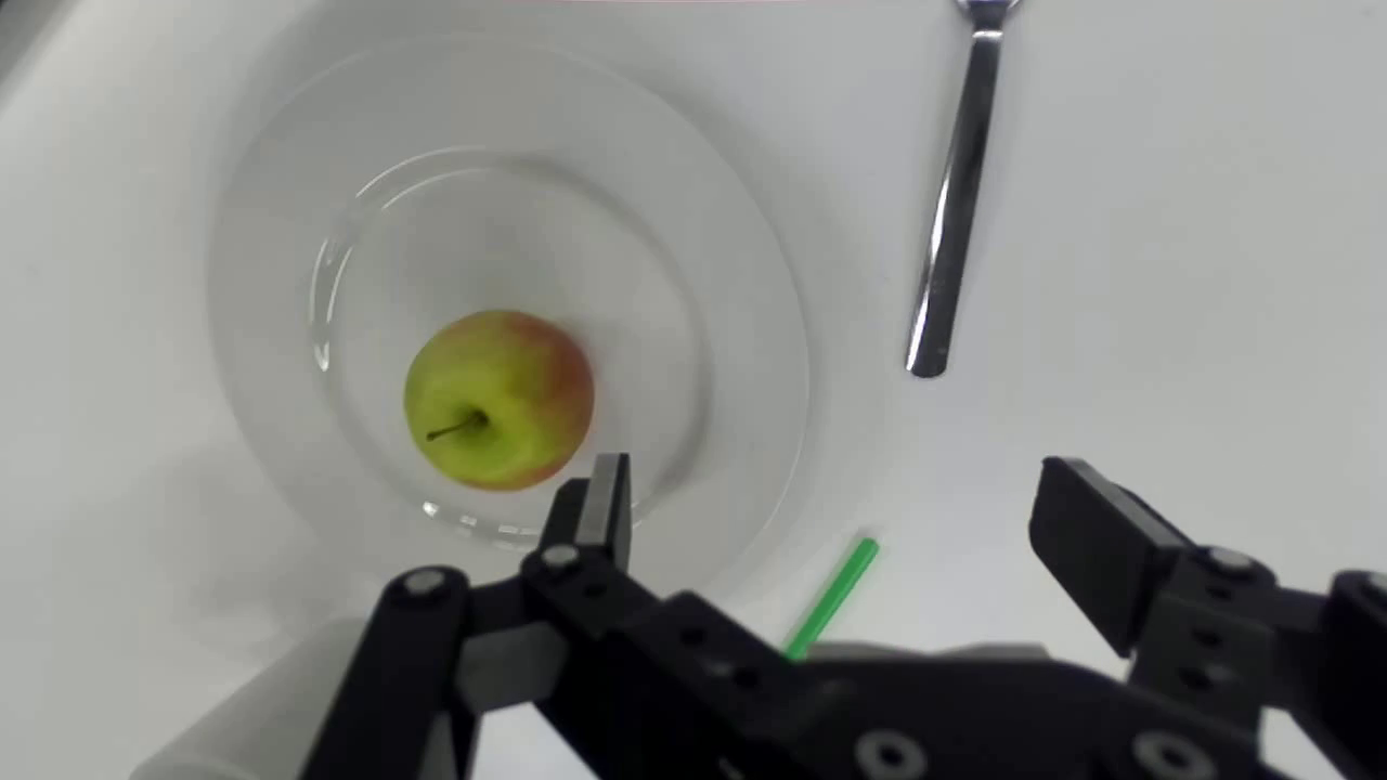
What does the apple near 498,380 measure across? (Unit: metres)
about 0.073 metres
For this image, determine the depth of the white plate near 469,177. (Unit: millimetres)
about 289 millimetres
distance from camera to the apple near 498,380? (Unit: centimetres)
about 27.2 centimetres
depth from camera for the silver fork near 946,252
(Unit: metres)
about 0.273 metres
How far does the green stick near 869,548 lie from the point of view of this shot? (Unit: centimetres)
about 32.3 centimetres
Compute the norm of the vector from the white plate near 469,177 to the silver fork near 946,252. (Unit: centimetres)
about 18.3 centimetres
